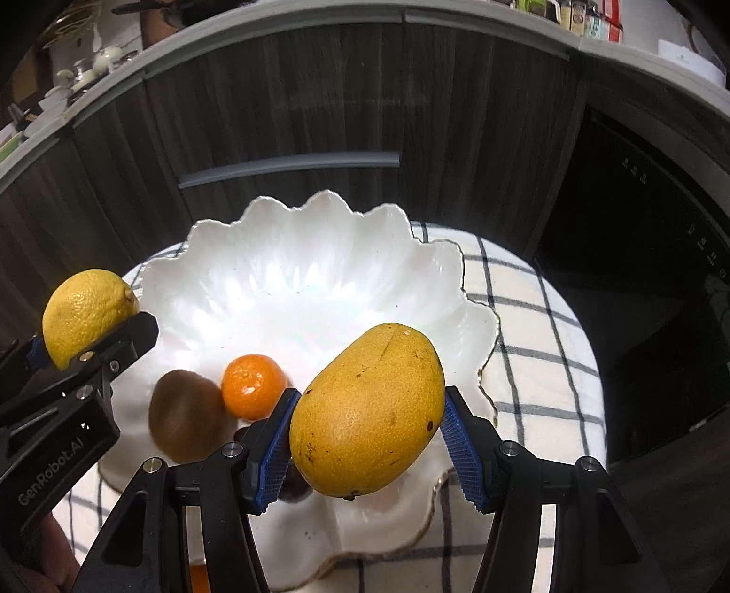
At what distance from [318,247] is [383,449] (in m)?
0.205

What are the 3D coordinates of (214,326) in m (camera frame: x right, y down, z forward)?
(-0.137, 0.026, 0.239)

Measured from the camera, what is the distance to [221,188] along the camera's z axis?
66.0 cm

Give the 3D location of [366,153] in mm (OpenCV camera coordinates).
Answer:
(3, -324, 602)

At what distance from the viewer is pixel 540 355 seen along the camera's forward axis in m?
0.214

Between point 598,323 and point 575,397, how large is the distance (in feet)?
1.606

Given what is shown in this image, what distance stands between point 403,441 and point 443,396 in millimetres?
25

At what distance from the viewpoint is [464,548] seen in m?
0.125

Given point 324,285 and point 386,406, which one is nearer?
point 386,406

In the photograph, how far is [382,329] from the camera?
4.65 inches

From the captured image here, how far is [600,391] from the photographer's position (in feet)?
0.610

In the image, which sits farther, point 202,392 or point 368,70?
point 368,70

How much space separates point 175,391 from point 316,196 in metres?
0.194

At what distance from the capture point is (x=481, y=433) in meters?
0.078

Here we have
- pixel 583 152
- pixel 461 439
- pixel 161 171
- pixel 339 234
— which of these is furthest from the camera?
pixel 161 171

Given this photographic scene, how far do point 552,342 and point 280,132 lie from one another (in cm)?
64.2

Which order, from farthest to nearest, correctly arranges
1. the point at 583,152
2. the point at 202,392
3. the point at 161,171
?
the point at 161,171 > the point at 583,152 > the point at 202,392

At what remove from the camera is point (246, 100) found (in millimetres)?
490

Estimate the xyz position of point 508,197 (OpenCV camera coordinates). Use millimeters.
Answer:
(365, -258, 647)

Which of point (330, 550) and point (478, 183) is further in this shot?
point (478, 183)

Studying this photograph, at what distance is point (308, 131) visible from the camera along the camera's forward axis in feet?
1.836

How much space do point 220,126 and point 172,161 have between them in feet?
0.604

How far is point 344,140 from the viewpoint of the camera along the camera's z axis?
0.576 meters
